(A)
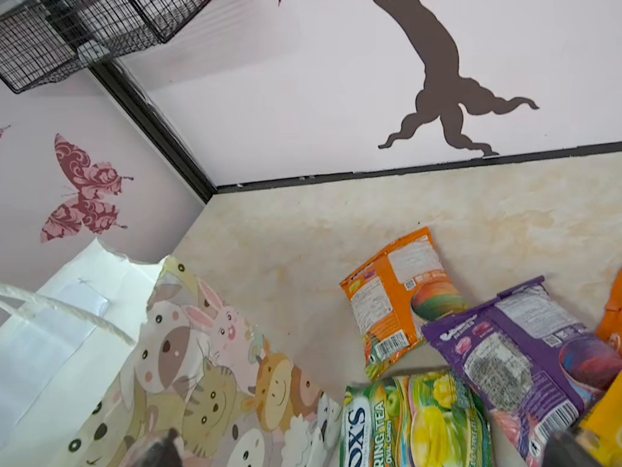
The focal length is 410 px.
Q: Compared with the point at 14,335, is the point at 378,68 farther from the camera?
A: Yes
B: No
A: A
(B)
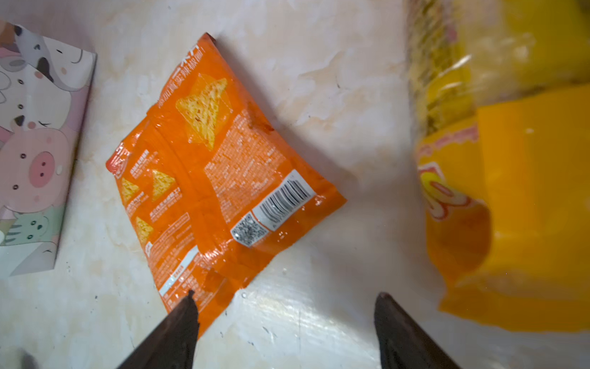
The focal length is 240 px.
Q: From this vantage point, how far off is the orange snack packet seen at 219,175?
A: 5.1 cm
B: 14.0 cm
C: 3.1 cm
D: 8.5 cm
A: B
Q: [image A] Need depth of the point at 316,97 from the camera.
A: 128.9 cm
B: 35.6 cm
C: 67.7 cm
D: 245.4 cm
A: C
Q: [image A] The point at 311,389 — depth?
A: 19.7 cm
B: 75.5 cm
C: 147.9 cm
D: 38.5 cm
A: D
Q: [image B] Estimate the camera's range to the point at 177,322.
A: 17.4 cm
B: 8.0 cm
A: B
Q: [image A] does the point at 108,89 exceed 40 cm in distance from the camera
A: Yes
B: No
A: A
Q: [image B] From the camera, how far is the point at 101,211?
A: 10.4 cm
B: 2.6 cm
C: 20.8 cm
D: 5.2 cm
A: C
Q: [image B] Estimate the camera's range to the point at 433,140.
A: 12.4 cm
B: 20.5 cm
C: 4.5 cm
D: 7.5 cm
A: D
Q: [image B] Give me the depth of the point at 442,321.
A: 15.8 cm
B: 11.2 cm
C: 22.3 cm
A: B
